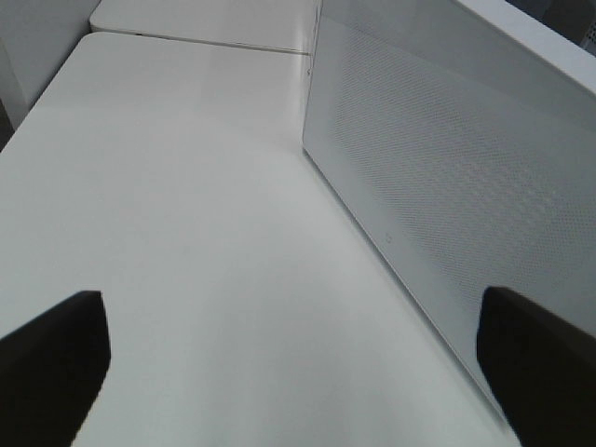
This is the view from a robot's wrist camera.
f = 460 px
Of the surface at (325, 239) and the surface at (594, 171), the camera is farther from the surface at (325, 239).
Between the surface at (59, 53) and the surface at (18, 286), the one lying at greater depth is the surface at (59, 53).
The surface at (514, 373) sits 10.5 cm from the camera.
